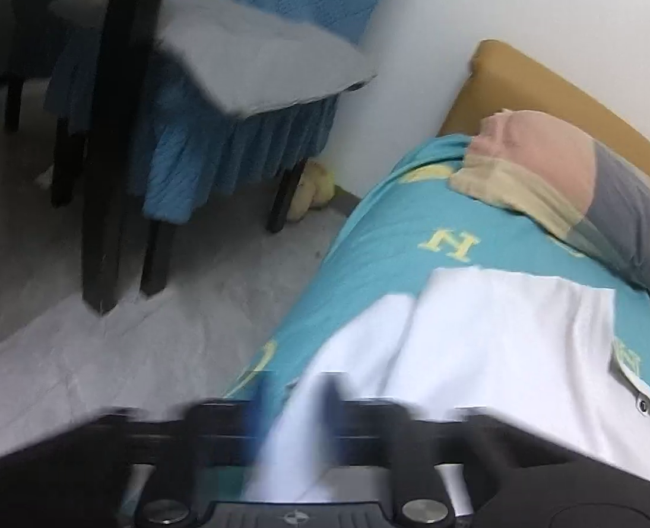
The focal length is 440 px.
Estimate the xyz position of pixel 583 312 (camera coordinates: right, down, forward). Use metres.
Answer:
(0.184, 0.033, 0.274)

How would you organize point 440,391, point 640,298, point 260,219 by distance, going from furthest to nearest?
point 260,219, point 640,298, point 440,391

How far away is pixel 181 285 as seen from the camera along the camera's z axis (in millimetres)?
765

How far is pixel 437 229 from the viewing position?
378mm

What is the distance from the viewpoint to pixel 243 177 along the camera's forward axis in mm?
711

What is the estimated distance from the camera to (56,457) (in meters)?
0.067

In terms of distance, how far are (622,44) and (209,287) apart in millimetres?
992

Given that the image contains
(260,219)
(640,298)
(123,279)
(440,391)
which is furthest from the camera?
(260,219)

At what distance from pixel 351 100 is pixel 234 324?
0.597 metres

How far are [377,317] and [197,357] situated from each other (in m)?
0.519

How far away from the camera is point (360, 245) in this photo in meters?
0.363

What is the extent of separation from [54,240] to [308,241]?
54.9 centimetres

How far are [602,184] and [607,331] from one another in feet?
0.932

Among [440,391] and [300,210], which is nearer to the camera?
[440,391]

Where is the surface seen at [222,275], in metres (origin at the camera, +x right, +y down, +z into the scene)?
(-0.194, 0.022, 0.824)

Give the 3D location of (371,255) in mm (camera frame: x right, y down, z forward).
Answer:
(36, -7, 340)

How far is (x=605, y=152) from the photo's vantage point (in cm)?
51.0

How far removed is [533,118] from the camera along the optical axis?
537 millimetres

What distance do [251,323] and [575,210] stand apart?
551 mm

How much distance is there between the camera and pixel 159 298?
2.374 ft

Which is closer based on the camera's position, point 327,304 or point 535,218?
point 327,304

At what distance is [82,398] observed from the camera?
533mm

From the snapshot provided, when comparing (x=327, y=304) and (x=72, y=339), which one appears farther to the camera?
(x=72, y=339)
